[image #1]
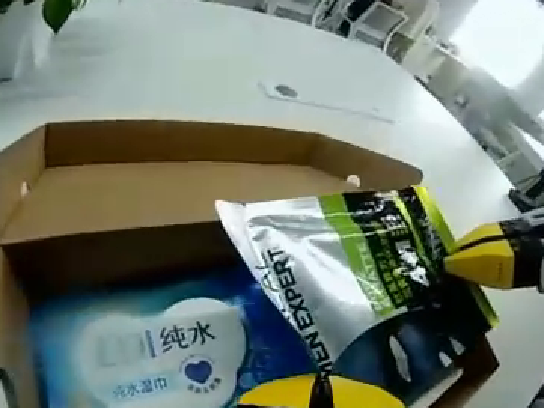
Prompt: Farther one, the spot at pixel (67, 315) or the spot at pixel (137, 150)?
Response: The spot at pixel (137, 150)

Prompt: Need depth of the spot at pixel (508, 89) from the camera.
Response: About 327.5 cm

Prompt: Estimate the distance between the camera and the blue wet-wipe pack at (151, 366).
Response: About 15.4 cm

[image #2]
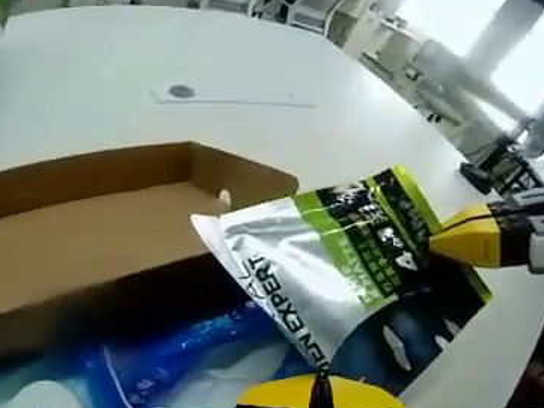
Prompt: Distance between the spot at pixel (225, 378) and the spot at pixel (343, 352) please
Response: About 7.0 cm

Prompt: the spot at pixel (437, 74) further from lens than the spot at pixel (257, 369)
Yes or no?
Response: Yes

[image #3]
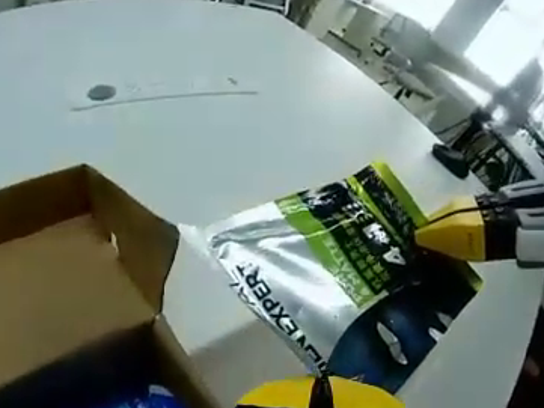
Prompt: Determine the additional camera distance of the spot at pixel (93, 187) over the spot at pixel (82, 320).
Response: About 10.1 cm

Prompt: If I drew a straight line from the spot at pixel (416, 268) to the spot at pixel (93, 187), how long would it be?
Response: About 23.1 cm

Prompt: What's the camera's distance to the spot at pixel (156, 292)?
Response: About 13.2 cm

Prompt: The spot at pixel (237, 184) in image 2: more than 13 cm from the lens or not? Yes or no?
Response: Yes

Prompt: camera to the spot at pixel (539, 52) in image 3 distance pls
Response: About 63.2 cm

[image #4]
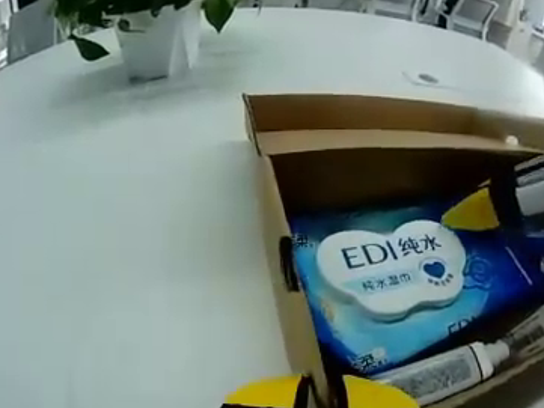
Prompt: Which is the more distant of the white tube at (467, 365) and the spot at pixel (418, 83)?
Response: The spot at pixel (418, 83)

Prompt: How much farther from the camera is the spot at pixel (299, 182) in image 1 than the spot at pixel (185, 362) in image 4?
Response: 11.5 cm

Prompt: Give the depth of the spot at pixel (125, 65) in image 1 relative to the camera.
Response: About 43.3 cm

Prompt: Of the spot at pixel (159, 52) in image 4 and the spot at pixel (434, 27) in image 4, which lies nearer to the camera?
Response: The spot at pixel (159, 52) in image 4

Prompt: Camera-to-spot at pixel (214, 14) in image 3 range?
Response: About 74.7 cm

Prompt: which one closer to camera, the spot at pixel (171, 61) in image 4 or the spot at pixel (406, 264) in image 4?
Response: The spot at pixel (406, 264) in image 4

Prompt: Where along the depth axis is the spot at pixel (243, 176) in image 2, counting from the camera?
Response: About 24.2 cm

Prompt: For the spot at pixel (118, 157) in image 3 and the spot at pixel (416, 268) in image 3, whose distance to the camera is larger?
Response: The spot at pixel (118, 157) in image 3

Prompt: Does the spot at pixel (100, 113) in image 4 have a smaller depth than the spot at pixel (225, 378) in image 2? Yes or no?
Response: No

